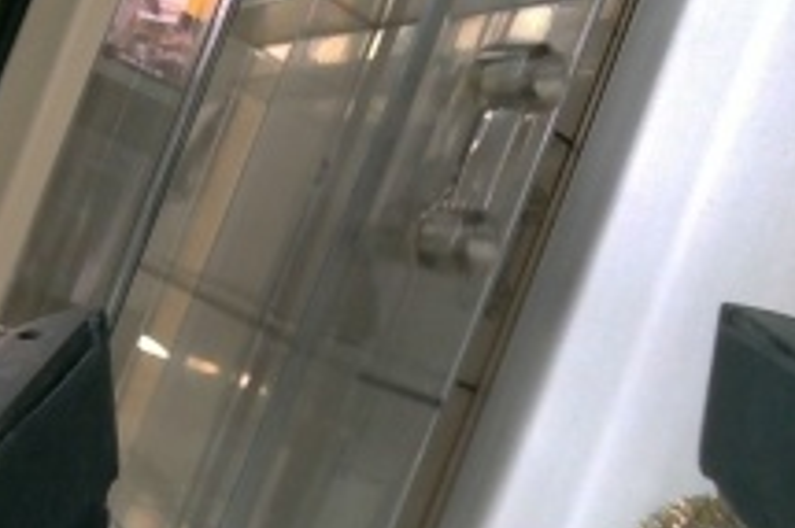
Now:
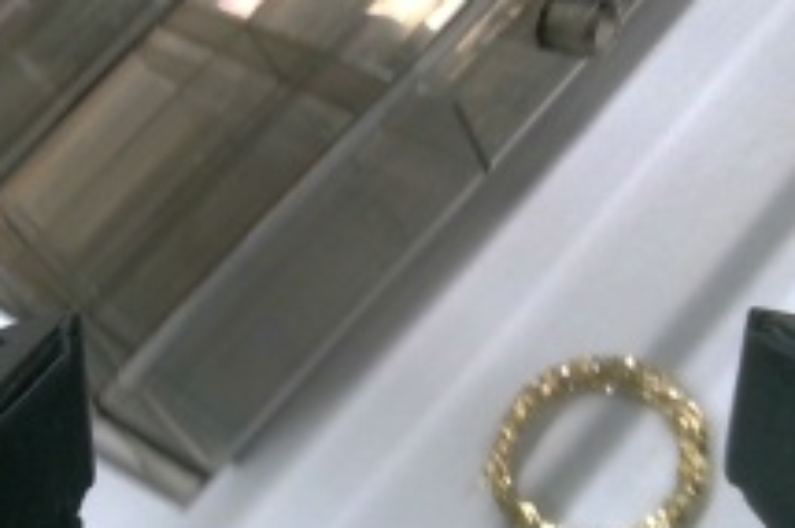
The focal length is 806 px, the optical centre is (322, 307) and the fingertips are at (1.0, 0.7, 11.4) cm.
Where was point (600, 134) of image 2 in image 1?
[629, 203]
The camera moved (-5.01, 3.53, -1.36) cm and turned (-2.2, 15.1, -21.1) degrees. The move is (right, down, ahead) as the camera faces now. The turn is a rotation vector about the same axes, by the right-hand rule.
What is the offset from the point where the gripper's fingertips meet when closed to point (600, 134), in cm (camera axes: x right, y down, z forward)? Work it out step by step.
Match in image 1: (629, 203)
Lens distortion: small
Without the rotation = (629, 203) rotated by (2.2, -15.1, 21.1) degrees = (429, 253)
Parallax in x = 429 - 600 = -171 px
Pixels from centre = 429 - 322 = 107 px
Depth = (focal length × move right - pixels from centre × move ahead) / parallax = (806 × (-5.01) - 107 × (-1.36)) / (-171) = (-4038.06 - (-145.52)) / (-171) = -3892.54 / (-171) = 22.8 cm
Right of the camera = (x - centre x) × depth / focal length = (600 - 322) × 22.8 / 806 = 7.9 cm
Down from the camera = (y - centre y) × depth / focal length = (134 - 307) × 22.8 / 806 = -4.9 cm
From the fingertips = (right, down, depth) - fingertips = (7.9, -4.9, 22.8) - (1.0, 0.7, 11.4) = (6.9, -5.6, 11.4) cm
Between the fingers? no
